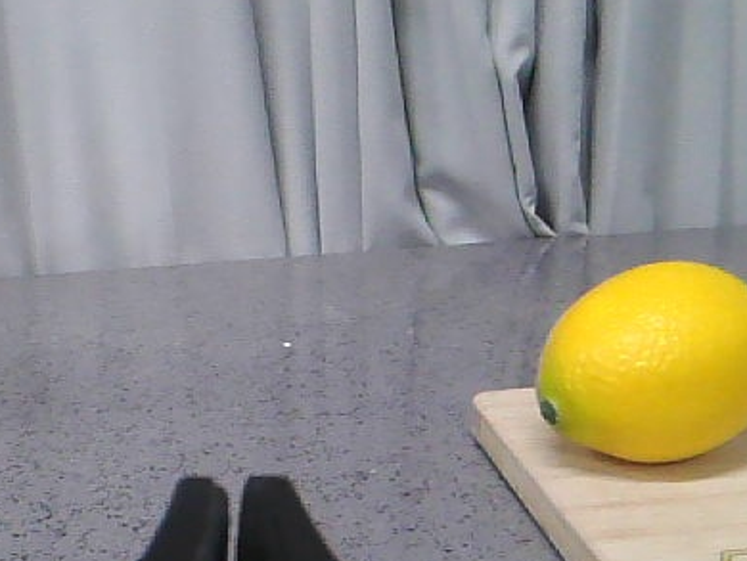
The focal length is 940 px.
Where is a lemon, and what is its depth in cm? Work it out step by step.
Location: (659, 360)
Endpoints: (661, 263), (661, 462)
Apparent span = 462 - 263 = 199 px
Physical span ≈ 6.8 cm
Distance from the camera = focal length × physical span / apparent span = 940 × 6.8 / 199 = 32.1 cm
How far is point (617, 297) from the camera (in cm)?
32.1
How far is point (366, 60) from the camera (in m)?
0.681
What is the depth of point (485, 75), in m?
0.681
